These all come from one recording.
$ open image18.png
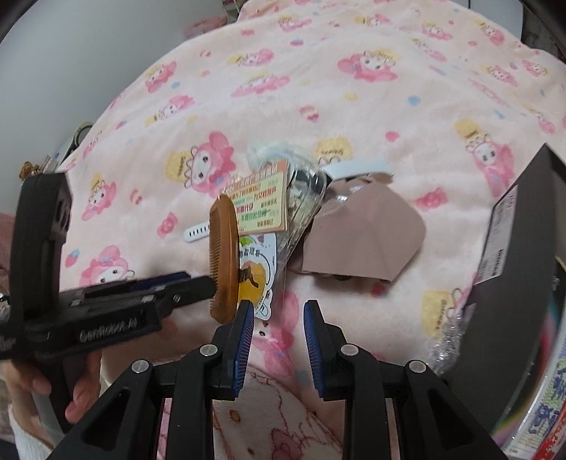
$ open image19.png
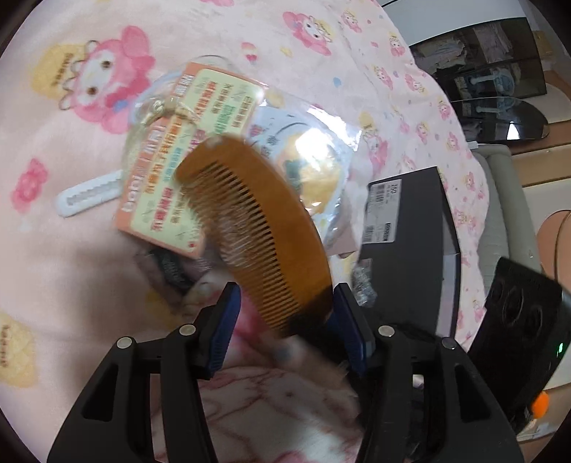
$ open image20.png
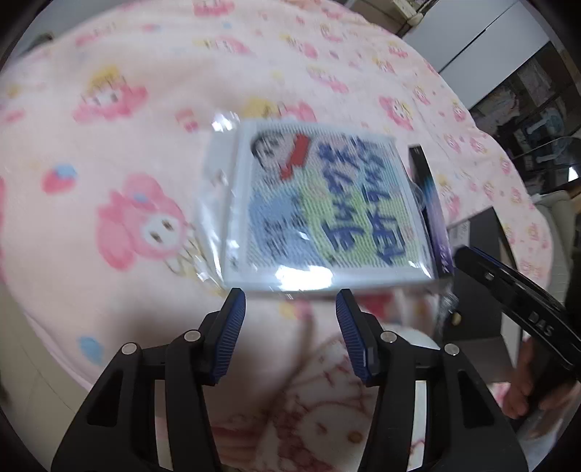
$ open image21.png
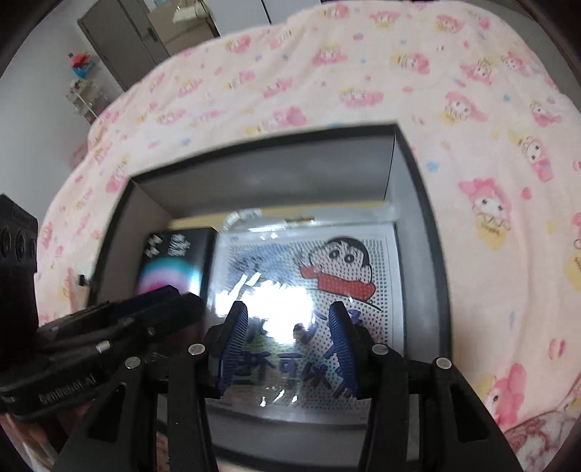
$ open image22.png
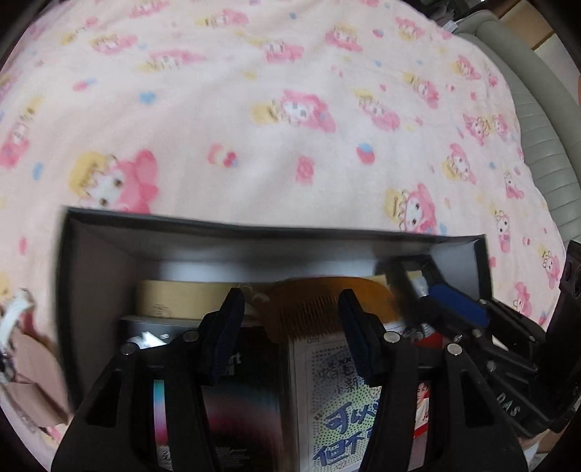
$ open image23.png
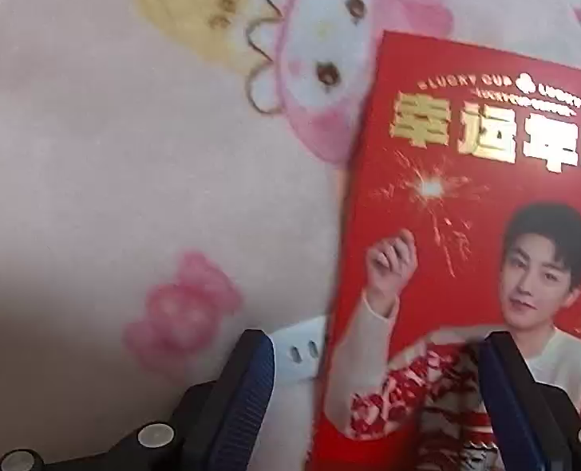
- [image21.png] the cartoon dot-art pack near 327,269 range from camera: 7.0 inches
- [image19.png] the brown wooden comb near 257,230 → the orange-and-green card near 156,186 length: 2.3 inches
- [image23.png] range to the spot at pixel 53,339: 3.5 inches
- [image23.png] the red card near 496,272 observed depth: 4.4 inches
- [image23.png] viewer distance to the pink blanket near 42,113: 3.6 inches
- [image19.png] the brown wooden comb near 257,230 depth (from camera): 4.2 inches
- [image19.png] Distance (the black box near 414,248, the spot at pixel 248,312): 7.3 inches
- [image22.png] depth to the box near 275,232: 3.5 inches
